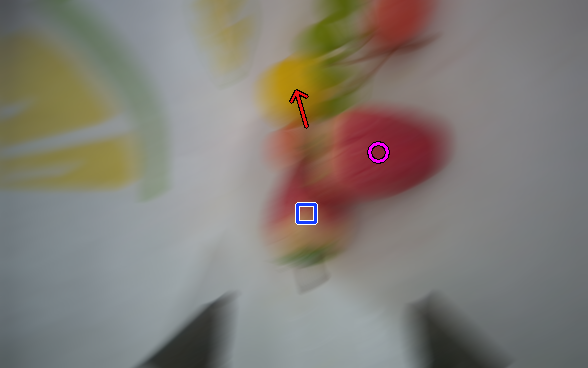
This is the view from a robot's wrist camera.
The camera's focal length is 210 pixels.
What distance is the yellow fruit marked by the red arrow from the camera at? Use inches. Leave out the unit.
6.6

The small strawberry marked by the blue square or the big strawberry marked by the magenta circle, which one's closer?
big strawberry

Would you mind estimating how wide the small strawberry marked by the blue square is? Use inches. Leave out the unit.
2.1

